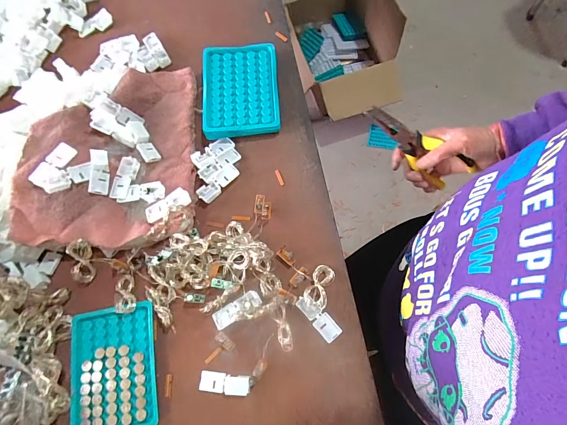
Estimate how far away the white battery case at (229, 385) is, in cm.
33.8
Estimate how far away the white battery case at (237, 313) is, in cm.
35.3
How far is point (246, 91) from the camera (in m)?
0.41
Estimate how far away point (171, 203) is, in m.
0.38
